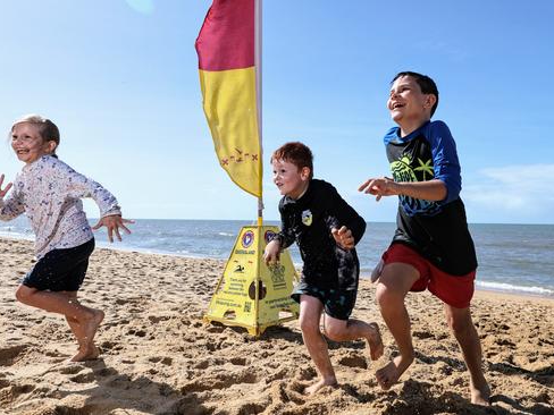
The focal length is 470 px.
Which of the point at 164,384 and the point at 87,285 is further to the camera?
the point at 87,285

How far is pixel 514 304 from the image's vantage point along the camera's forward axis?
8.38m

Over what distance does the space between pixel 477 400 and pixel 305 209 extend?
4.59 ft

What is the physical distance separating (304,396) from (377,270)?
82 centimetres

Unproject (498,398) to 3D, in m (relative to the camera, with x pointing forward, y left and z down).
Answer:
(2.76, -1.27, 1.10)

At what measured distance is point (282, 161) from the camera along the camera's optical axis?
2839 millimetres

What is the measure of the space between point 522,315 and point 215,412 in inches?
220

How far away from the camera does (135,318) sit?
478 cm

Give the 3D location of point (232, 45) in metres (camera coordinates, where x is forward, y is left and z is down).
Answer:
(4.37, 0.42, -1.51)

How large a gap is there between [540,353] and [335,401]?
2.59 metres

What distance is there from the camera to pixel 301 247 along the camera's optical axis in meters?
2.95

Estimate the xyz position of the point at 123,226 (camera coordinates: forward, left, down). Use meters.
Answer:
(2.99, 1.00, 0.12)

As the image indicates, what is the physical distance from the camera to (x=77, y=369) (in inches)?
119

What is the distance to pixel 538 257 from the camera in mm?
21019

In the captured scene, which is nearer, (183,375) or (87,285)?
(183,375)

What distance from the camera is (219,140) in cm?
443

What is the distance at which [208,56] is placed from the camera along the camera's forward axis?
14.6 feet

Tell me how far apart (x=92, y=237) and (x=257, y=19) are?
2.47 metres

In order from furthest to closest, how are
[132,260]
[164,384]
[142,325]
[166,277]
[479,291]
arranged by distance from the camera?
[132,260]
[479,291]
[166,277]
[142,325]
[164,384]

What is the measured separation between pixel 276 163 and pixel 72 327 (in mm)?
1863

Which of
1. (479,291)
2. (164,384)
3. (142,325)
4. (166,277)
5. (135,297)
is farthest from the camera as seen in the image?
(479,291)

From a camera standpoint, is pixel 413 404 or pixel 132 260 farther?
pixel 132 260

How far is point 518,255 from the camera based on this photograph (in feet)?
72.6
